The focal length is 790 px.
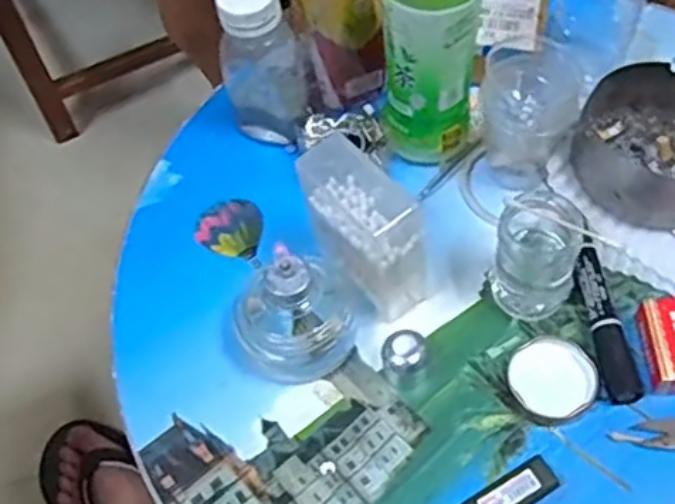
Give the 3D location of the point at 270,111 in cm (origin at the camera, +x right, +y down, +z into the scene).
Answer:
(-4.9, -10.5, 59.2)

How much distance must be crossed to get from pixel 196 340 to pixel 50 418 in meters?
0.681

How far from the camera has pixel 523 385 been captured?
1.578 feet

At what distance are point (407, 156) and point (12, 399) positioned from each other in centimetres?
75.0

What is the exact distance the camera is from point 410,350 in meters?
0.488

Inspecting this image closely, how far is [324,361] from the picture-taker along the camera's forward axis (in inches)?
20.09

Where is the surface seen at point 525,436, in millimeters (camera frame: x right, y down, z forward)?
(113, 111, 471)

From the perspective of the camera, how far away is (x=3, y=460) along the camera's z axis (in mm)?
1051

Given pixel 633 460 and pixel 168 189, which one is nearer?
pixel 633 460

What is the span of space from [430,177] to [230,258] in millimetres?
163

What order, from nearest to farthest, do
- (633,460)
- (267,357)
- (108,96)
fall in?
1. (633,460)
2. (267,357)
3. (108,96)

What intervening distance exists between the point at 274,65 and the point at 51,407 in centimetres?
72.5

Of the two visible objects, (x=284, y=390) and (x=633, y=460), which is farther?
(x=284, y=390)

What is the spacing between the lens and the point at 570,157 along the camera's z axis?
56.6 cm

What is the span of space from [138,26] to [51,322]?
0.546 meters

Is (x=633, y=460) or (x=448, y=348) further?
(x=448, y=348)

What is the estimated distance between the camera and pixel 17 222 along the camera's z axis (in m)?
1.260

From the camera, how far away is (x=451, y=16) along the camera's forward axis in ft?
1.593

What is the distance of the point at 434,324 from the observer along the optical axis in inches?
20.61

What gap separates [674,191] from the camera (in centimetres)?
51.8

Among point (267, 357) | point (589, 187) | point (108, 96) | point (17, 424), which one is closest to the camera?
point (267, 357)

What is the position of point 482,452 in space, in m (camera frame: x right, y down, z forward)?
(0.086, 0.119, 0.467)

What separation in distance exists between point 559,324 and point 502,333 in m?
0.038
